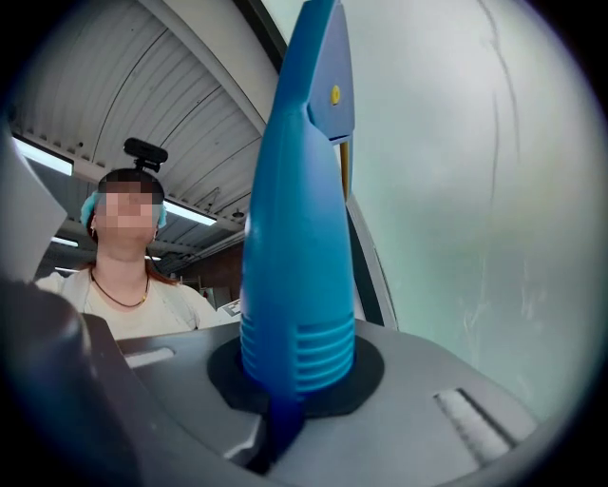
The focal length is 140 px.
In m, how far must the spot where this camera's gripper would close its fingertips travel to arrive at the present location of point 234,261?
3.66

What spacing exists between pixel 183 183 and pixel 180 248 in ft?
8.05

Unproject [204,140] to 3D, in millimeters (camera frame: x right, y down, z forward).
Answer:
(-1067, -1070, 1224)

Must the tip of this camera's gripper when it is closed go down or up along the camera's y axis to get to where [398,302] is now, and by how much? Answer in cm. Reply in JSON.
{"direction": "down", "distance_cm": 21.1}

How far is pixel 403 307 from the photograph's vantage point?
1.545 ft

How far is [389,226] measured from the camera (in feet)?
1.75

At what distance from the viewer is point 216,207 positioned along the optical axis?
2.43 meters

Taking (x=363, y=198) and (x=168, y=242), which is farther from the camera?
(x=168, y=242)

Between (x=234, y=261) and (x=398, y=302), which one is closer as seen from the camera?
(x=398, y=302)

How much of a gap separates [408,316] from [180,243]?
14.950 feet

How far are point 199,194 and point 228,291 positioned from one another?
233.3 cm

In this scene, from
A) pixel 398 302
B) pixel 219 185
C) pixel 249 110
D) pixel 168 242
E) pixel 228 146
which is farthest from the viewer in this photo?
pixel 168 242

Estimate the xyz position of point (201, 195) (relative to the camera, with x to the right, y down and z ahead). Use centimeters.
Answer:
(-160.9, -67.6, 200.0)

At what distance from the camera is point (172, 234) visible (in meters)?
2.64

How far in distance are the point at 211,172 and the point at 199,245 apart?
2710mm

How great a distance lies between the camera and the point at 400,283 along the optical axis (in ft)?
1.61

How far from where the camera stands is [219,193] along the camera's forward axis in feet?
6.96

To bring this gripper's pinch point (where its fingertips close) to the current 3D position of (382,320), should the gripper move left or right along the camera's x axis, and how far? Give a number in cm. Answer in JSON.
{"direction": "right", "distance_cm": 34.3}

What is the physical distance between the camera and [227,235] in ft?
11.00

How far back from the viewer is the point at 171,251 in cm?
314.7

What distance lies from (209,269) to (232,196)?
2.43 meters

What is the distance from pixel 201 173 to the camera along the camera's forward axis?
1.62 metres

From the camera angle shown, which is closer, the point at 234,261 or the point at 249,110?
the point at 249,110

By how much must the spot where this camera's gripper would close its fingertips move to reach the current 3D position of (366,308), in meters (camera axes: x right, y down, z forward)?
(0.283, 0.252, 0.440)

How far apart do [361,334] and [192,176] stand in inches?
91.93

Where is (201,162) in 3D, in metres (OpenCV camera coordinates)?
(-1.247, -0.941, 1.464)

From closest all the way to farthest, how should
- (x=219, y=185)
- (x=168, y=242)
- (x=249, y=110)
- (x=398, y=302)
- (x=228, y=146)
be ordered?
(x=398, y=302) < (x=249, y=110) < (x=228, y=146) < (x=219, y=185) < (x=168, y=242)
